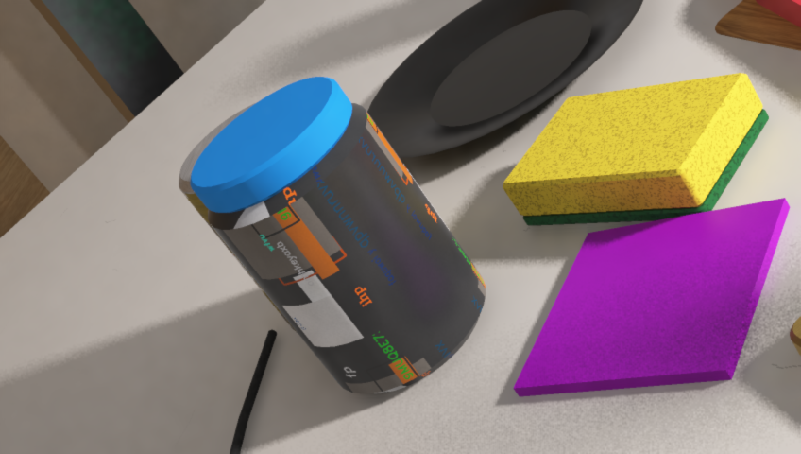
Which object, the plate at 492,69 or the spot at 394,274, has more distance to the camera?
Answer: Of the plate at 492,69 and the spot at 394,274, the more distant from the viewpoint is the plate at 492,69.
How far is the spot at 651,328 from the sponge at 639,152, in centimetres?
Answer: A string stretched from the spot at 651,328 to the sponge at 639,152 would measure 10.1 centimetres.
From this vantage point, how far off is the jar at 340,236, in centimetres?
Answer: The jar at 340,236 has a depth from the camera of 54.1 centimetres.
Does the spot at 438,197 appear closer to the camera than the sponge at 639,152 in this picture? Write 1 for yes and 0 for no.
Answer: 0
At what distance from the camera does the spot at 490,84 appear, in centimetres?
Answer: By my estimate, the spot at 490,84 is 79.1 centimetres from the camera.
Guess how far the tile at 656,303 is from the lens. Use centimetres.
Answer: From where the picture was taken, the tile at 656,303 is about 52.0 centimetres away.
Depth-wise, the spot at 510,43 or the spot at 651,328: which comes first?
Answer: Looking at the spot at 510,43 and the spot at 651,328, the camera sits closer to the spot at 651,328.
